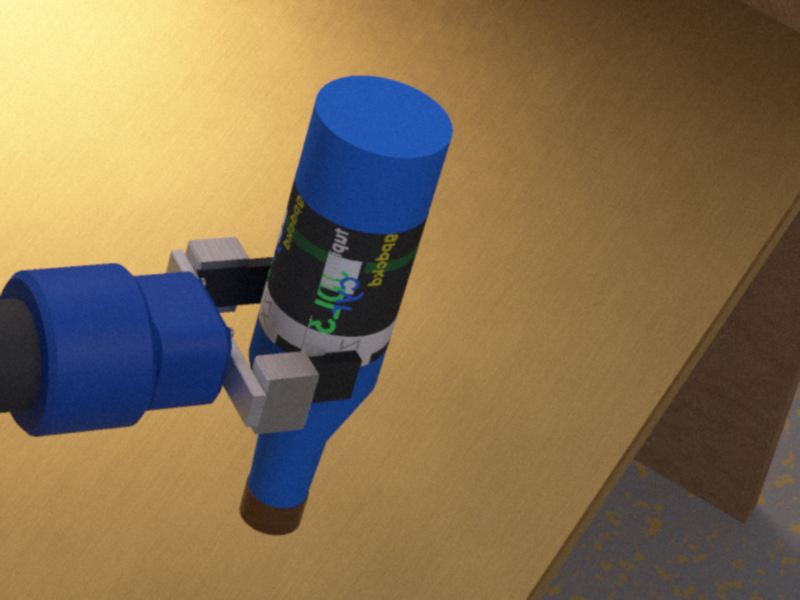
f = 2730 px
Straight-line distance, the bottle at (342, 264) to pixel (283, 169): 1.4 feet.
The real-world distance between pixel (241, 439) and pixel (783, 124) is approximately 1.2 feet.
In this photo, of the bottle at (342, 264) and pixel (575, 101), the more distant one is pixel (575, 101).
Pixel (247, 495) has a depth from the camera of 4.2 feet.
